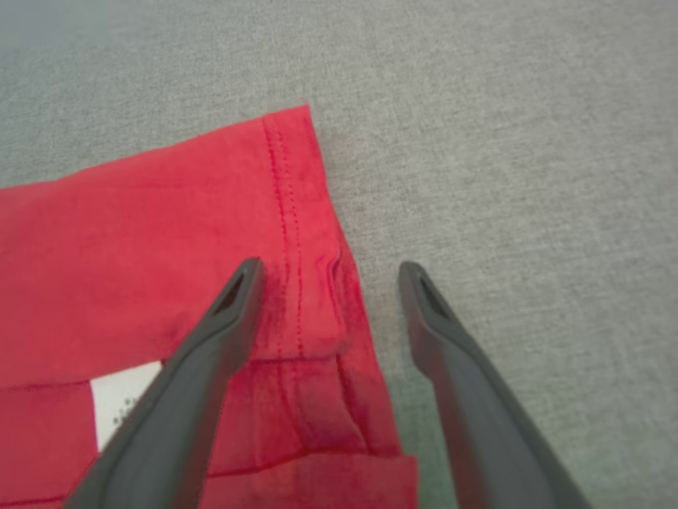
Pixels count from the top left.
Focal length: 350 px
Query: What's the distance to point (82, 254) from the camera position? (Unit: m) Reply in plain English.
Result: In camera coordinates, point (82, 254) has a depth of 0.115 m.
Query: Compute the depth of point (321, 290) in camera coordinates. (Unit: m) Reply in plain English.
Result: The camera depth at point (321, 290) is 0.107 m.
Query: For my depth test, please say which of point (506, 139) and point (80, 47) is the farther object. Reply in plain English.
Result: Between point (506, 139) and point (80, 47), the one lying at greater depth is point (80, 47).
